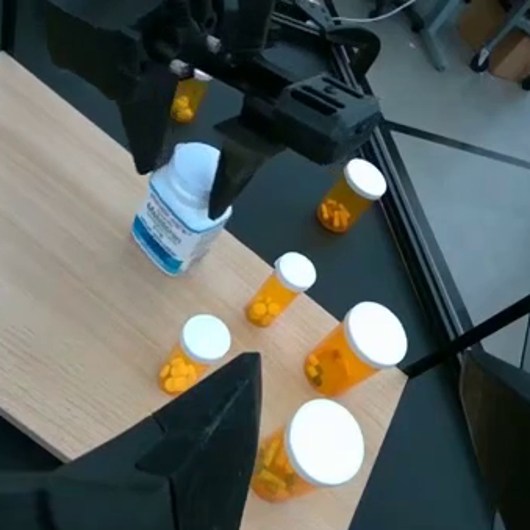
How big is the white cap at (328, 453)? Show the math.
True span ≈ 4.4 cm
Edge pixels: (304, 403), (343, 482)
Span in pixels = √((343 − 304)² + (482 − 403)²) = 88 px
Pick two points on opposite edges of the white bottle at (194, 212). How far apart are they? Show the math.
True span ≈ 5.1 cm
Edge pixels: (150, 181), (220, 231)
Span in pixels = √((220 − 150)² + (231 − 181)²) = 86 px
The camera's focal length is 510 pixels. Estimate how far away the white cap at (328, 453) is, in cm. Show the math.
Distance = focal length × true span / span in pixels = 510 × 4.4 / 88 = 25.5 cm
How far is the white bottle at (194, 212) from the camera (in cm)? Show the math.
Distance = focal length × true span / span in pixels = 510 × 5.1 / 86 = 30.2 cm
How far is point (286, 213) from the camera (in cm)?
50.9
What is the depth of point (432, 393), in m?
0.477
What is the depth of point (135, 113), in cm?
27.6
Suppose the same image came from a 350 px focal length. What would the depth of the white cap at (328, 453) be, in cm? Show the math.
Distance = focal length × true span / span in pixels = 350 × 4.4 / 88 = 17.5 cm
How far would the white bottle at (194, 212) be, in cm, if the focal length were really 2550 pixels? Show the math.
Distance = focal length × true span / span in pixels = 2550 × 5.1 / 86 = 151.2 cm
